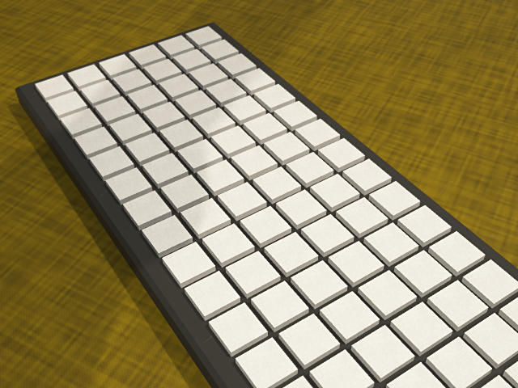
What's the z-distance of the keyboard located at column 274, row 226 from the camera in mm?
About 280 mm.

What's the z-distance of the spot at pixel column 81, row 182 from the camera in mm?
About 308 mm.

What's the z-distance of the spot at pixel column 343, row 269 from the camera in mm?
About 263 mm.

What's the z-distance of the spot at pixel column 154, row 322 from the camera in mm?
About 268 mm.

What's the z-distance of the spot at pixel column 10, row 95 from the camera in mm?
About 384 mm.

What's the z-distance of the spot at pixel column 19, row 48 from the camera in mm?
About 422 mm.

